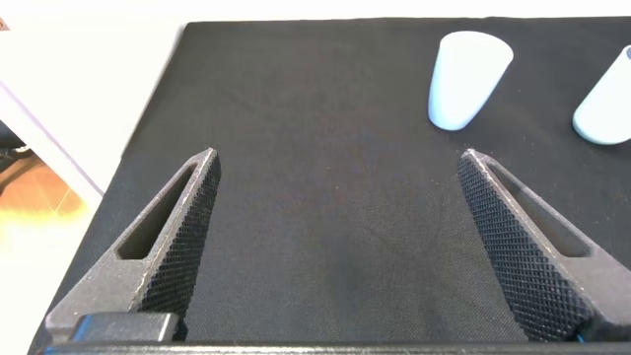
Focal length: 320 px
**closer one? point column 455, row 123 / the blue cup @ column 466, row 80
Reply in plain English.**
Looks like the blue cup @ column 466, row 80.

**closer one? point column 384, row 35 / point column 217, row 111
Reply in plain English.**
Looks like point column 217, row 111.

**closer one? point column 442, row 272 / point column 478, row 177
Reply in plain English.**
Looks like point column 478, row 177.

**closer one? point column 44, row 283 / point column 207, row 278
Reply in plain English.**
Looks like point column 207, row 278.

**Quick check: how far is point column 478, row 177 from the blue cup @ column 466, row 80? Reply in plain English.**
0.285 meters

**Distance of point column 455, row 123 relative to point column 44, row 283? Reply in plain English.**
My estimate is 1.323 meters.

